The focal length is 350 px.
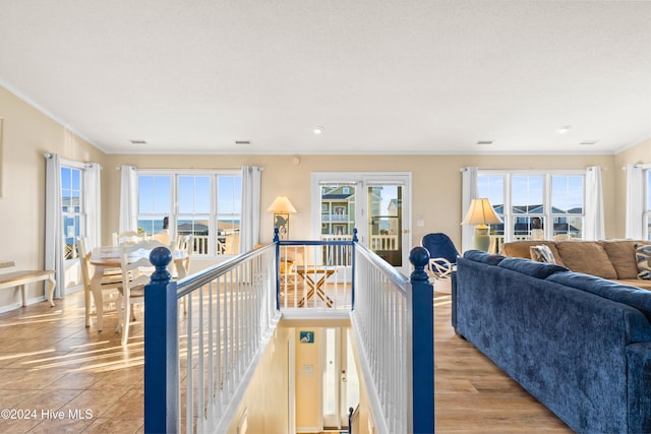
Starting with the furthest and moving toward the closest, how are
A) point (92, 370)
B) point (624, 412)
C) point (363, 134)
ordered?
point (363, 134)
point (92, 370)
point (624, 412)

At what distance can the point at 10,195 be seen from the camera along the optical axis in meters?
4.34

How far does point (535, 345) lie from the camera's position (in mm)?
2145

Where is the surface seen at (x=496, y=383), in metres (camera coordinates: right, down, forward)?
(1.21, 1.18, 2.45)

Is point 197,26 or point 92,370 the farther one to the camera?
point 197,26

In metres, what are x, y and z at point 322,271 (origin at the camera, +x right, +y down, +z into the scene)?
(-0.03, 0.72, 4.55)

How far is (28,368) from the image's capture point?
2680 millimetres

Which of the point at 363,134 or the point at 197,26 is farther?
the point at 363,134

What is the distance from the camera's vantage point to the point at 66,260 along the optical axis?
532 cm

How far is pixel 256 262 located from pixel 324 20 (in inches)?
85.8

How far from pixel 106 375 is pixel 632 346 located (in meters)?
3.21

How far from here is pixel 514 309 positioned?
2.38 metres

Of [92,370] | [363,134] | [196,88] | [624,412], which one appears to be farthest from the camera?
[363,134]

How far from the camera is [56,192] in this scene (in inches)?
193

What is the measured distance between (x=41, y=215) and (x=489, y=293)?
18.7 feet

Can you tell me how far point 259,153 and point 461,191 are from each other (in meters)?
3.63

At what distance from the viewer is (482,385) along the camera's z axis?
2422 mm

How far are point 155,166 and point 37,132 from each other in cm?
172

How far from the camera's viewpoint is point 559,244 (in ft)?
13.3

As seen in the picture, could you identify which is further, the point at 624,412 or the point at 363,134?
the point at 363,134

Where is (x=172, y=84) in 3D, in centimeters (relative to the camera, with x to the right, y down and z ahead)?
(-180, -155, 406)

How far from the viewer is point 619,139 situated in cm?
570

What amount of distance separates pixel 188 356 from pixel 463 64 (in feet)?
12.1
